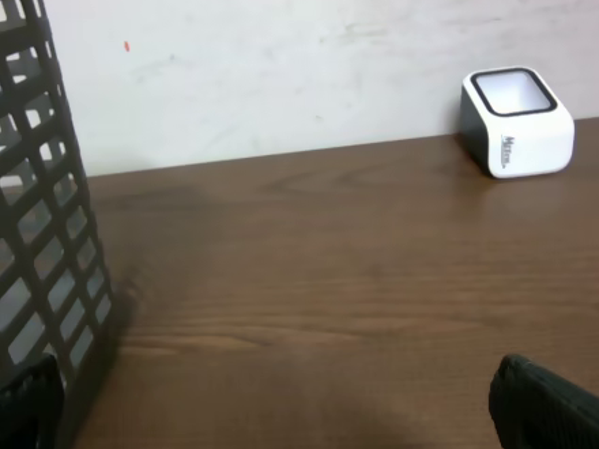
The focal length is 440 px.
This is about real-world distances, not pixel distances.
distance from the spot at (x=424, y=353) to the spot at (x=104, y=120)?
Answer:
Approximately 0.498 meters.
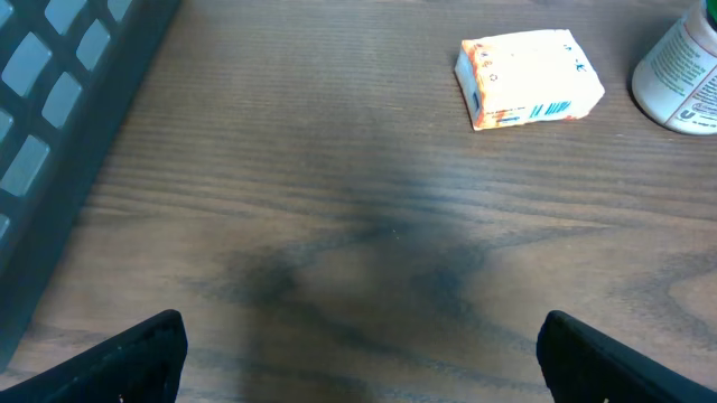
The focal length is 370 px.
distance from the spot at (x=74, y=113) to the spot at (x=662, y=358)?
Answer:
Approximately 0.318 meters.
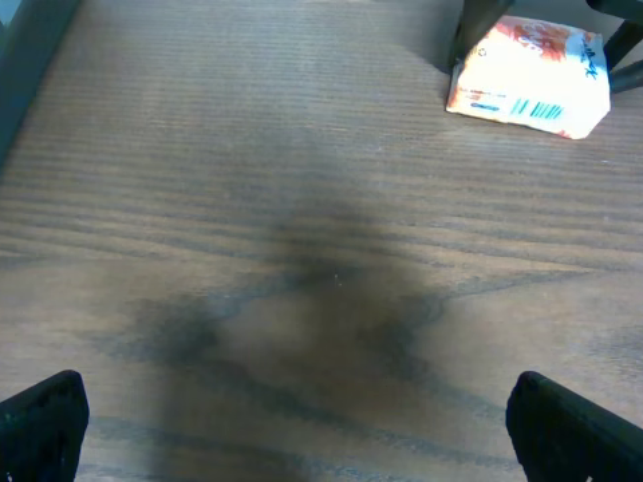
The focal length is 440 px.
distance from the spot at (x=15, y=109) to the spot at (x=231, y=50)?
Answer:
Approximately 0.122 meters.
